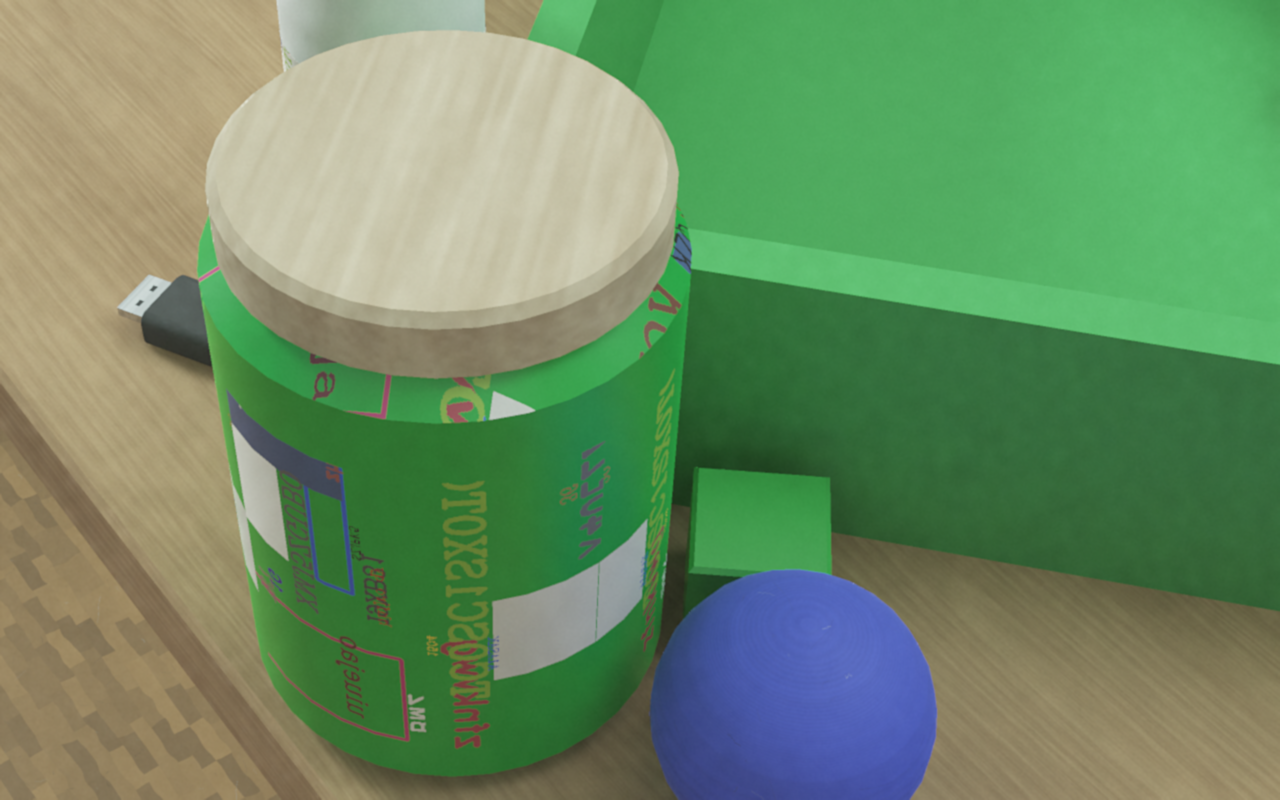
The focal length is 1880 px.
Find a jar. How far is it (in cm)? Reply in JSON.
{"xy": [449, 390], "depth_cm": 31.1}
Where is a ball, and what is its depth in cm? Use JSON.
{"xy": [793, 695], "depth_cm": 34.5}
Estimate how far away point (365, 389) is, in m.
0.311
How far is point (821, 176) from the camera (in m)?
0.534
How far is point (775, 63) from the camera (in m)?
0.571
